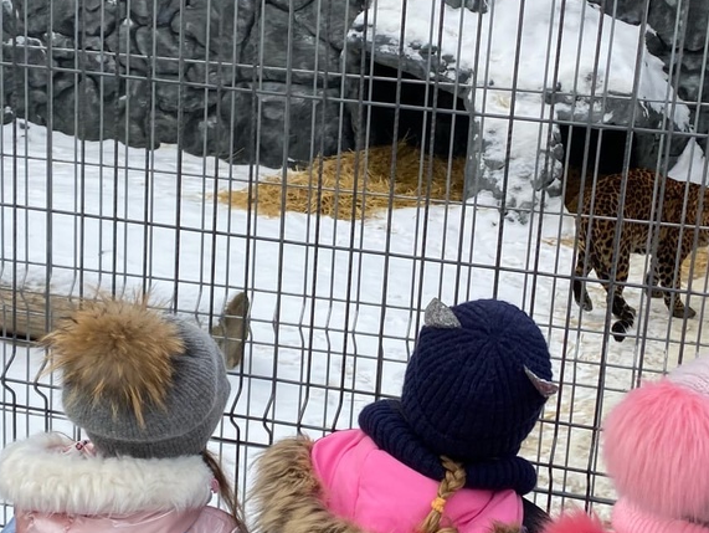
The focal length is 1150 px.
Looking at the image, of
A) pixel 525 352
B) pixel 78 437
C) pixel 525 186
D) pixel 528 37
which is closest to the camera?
pixel 525 352

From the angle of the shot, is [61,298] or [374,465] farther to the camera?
[61,298]

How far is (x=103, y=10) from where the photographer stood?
12.0 feet

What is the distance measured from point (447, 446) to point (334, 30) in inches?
277

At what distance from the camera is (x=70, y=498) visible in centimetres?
157

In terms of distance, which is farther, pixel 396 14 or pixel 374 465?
pixel 396 14

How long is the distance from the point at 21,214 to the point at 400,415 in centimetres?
383

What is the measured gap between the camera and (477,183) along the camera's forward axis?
2.31m

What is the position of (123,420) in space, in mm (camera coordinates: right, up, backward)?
(-311, -209, -1582)

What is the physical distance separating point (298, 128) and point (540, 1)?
2.67 meters

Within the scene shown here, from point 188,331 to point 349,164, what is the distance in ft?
16.3

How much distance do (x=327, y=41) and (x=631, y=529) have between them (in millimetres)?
6692

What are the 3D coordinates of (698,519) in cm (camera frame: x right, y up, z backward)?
(38, -28, -126)

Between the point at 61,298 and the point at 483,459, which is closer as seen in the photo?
the point at 483,459

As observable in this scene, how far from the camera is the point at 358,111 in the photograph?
236cm

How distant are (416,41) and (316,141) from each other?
5037mm

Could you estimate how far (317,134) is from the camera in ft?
6.98

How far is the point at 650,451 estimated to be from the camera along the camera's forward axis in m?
1.23

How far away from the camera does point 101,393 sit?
157cm

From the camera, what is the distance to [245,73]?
6.29 m

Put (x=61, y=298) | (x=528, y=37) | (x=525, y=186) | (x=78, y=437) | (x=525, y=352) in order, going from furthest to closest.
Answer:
(x=525, y=186)
(x=528, y=37)
(x=61, y=298)
(x=78, y=437)
(x=525, y=352)

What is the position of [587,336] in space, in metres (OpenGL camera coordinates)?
(1.21, -0.36, -5.87)

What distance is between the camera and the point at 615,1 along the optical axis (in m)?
1.89
